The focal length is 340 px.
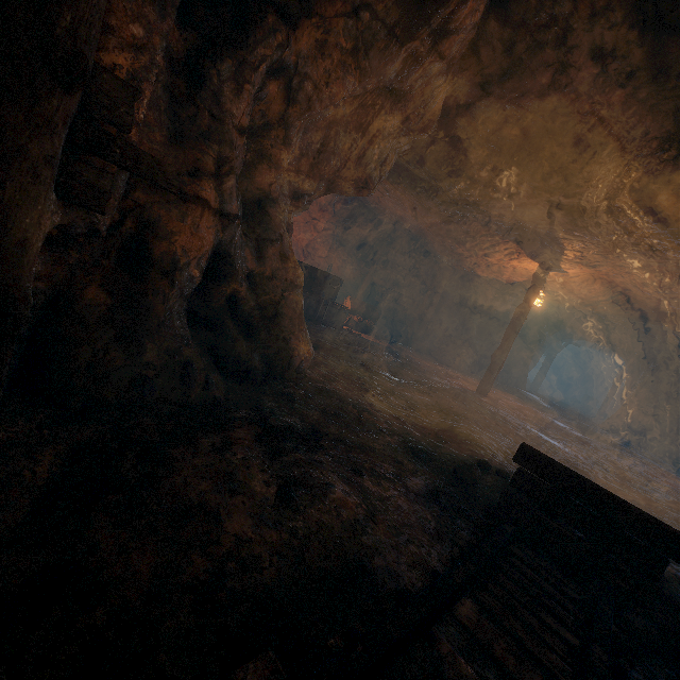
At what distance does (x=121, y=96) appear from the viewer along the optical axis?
1913 millimetres

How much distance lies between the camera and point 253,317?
14.2ft

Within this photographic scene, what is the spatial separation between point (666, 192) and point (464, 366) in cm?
1228

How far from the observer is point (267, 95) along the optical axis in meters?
4.04

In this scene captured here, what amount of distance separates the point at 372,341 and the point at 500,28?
9975 millimetres

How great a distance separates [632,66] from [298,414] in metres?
5.39

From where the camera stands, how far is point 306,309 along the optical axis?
472 inches

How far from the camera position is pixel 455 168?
713cm

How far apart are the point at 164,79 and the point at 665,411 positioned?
22757mm

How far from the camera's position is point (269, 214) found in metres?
5.11

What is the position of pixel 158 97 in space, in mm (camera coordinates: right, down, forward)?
(-1580, -2117, 2965)

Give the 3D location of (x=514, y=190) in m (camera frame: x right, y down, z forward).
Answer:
(3.51, -2.99, 6.82)

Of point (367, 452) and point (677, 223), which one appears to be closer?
point (367, 452)

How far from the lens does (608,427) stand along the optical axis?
58.9 ft

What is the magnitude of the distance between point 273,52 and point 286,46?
0.53ft

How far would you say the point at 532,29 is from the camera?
3.88 meters

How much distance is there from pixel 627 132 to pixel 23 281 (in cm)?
669

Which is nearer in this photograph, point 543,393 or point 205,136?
point 205,136

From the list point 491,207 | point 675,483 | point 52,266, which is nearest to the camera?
point 52,266

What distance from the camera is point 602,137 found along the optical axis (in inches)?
188

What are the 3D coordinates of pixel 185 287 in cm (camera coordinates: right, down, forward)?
(-152, -52, 335)

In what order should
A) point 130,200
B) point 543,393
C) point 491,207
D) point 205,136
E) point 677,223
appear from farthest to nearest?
point 543,393 → point 491,207 → point 677,223 → point 205,136 → point 130,200

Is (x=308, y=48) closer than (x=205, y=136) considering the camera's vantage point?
No
